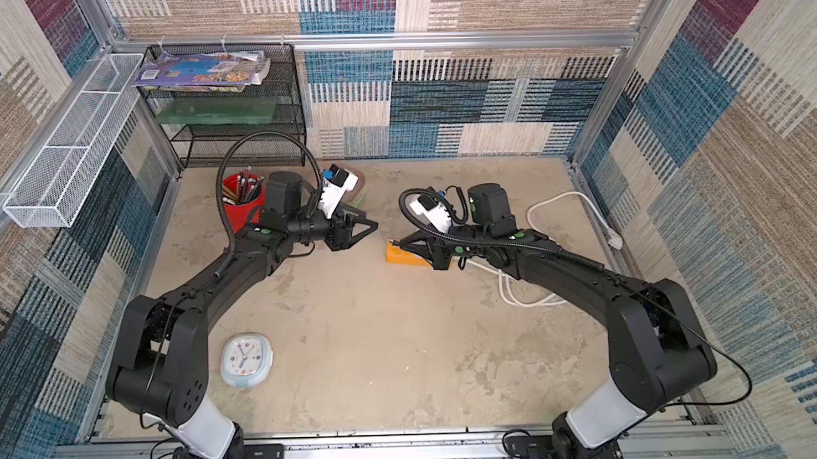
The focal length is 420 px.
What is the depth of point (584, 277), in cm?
55.1
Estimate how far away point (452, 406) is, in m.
0.817
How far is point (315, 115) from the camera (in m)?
1.148
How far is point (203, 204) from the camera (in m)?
1.144
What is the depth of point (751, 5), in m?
0.705
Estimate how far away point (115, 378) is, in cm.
46.4
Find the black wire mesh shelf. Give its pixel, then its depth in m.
(263, 122), 0.951 m
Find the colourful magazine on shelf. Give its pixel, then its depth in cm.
(231, 71), 83.0 cm
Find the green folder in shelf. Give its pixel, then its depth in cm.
(181, 110), 100.8 cm
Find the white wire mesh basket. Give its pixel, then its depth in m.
(45, 196), 0.706 m
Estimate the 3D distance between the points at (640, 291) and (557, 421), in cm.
31.6
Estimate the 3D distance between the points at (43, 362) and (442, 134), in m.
1.047
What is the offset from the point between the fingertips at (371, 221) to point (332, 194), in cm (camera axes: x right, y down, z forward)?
-7.1, -5.2, -7.7
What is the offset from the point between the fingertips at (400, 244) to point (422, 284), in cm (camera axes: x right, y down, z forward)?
6.4, 10.6, 12.9
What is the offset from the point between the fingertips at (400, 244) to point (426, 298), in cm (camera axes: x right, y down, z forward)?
6.9, 13.4, 10.9
